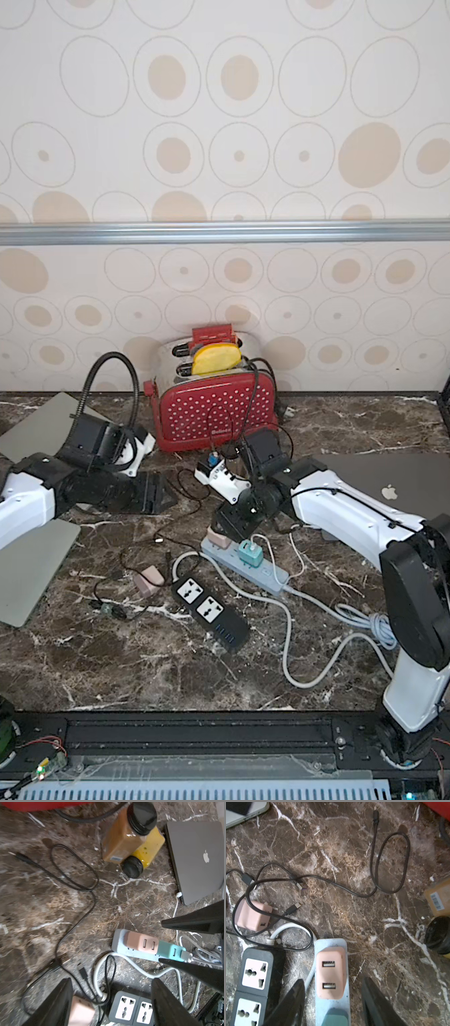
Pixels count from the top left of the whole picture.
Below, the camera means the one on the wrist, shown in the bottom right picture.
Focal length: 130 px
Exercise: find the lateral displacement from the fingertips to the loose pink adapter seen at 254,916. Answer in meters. That's 0.121 meters left.
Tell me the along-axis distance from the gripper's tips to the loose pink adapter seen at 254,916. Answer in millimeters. Roughly 102 millimeters ahead of the tips.
